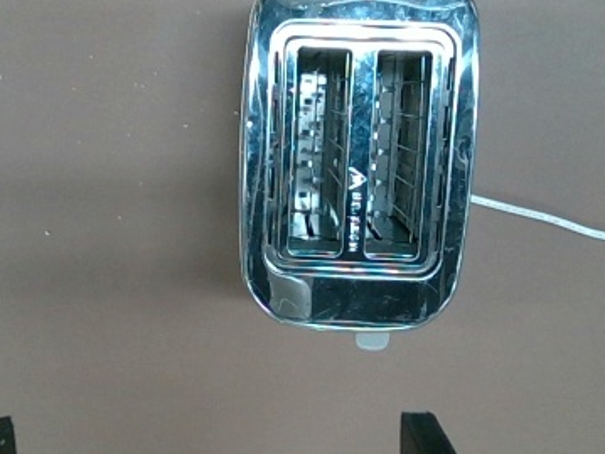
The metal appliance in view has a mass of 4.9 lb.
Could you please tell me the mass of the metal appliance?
The metal appliance has a mass of 4.9 lb.

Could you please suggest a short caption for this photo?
Shiny two-slot toaster from above

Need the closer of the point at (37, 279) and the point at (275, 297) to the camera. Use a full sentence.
Comparing how far the point at (37, 279) and the point at (275, 297) are from the camera, the nearer is the point at (275, 297).

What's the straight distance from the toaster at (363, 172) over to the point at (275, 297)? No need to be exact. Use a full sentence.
The point at (275, 297) lies at a distance from the toaster at (363, 172) of about 10 centimeters.

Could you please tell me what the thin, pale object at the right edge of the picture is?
A power cord

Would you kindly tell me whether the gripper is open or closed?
The gripper is open.

